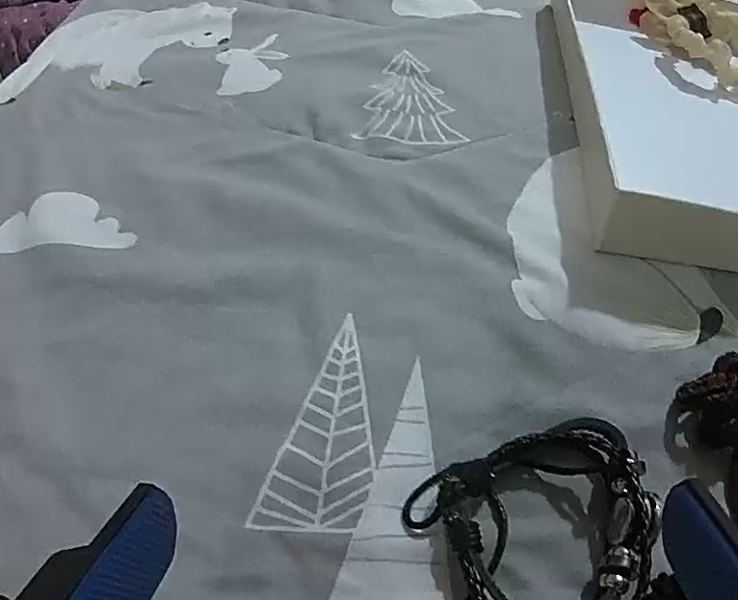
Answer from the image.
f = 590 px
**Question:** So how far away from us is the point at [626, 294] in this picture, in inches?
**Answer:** 8.3 in.

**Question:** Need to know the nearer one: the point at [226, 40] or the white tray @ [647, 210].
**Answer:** It looks like the white tray @ [647, 210] is nearer.

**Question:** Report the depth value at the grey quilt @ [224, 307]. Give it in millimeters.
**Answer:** Maybe 209 mm.

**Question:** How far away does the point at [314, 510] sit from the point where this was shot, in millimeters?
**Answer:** The camera is 165 mm from the point at [314, 510].

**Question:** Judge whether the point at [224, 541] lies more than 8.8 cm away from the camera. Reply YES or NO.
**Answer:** YES.

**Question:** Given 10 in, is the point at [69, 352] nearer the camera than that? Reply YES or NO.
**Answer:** YES.

